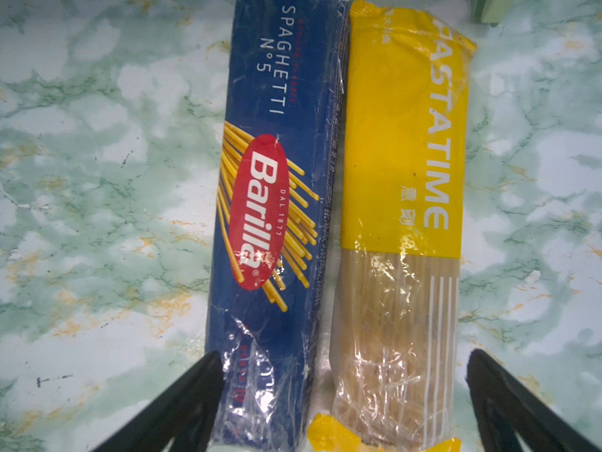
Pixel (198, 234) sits 206 millimetres from the camera.
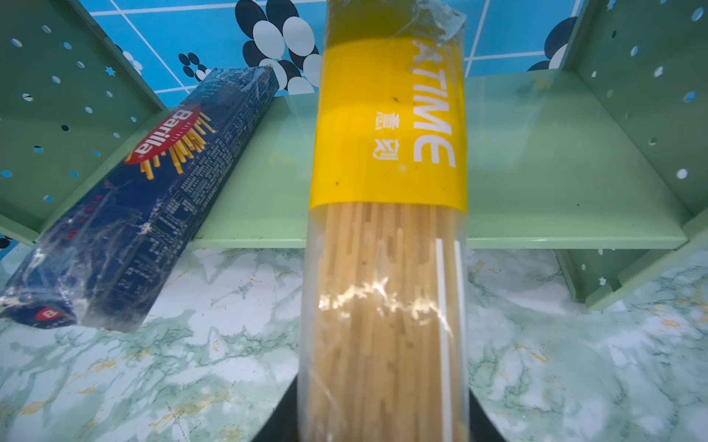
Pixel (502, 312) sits 247 millimetres from the camera.
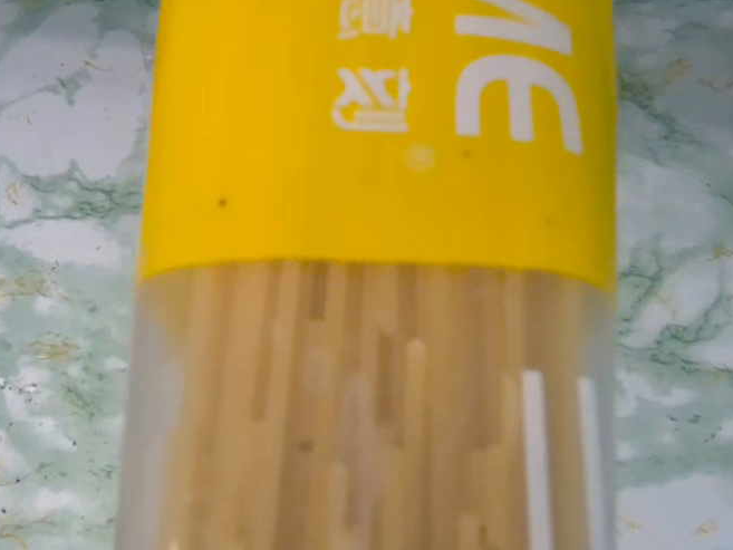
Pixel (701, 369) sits 270 millimetres from the camera.
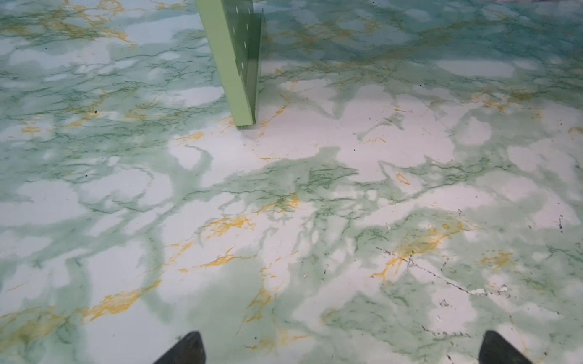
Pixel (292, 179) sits 212 millimetres from the camera.
